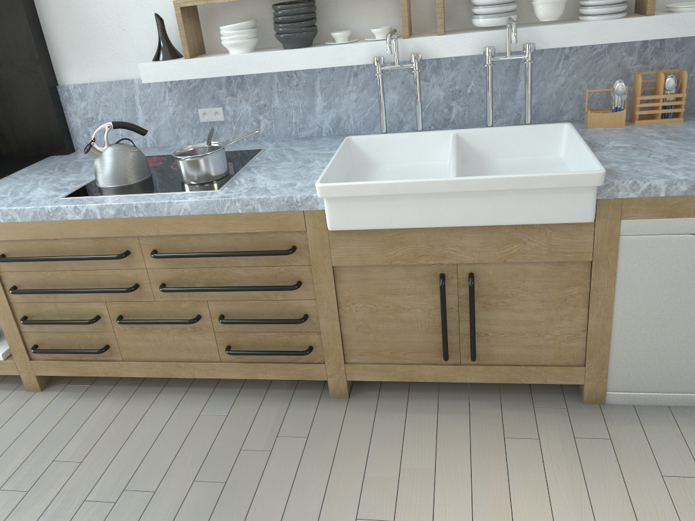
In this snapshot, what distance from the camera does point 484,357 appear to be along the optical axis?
2478 mm

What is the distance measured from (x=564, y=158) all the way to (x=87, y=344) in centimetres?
233

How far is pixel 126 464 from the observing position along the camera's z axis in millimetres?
2436

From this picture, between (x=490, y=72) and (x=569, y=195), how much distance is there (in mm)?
813

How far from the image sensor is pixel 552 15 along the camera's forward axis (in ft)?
8.46

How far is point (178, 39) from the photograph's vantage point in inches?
122

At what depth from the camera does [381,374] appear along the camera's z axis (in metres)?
2.58

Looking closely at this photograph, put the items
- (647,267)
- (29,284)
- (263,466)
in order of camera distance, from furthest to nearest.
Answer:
(29,284) → (263,466) → (647,267)

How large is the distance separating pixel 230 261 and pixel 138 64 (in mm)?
1192

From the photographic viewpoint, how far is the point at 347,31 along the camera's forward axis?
113 inches

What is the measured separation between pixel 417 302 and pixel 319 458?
724 millimetres

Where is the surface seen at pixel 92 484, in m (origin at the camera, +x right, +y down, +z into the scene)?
(-1.00, 0.95, 2.35)

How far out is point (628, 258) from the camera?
219 cm

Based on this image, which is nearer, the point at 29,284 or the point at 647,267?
the point at 647,267

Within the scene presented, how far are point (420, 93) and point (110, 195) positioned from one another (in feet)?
4.71

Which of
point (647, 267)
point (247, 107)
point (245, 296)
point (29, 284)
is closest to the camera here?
point (647, 267)

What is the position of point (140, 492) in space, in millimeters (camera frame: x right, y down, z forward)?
(-788, 952, 2285)

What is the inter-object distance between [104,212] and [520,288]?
170cm

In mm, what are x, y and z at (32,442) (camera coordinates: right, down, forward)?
(-1370, 872, 2620)

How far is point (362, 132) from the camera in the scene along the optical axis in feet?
10.2

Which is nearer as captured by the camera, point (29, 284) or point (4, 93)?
point (29, 284)

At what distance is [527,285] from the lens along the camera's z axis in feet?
7.59

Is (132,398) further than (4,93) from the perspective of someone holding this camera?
No
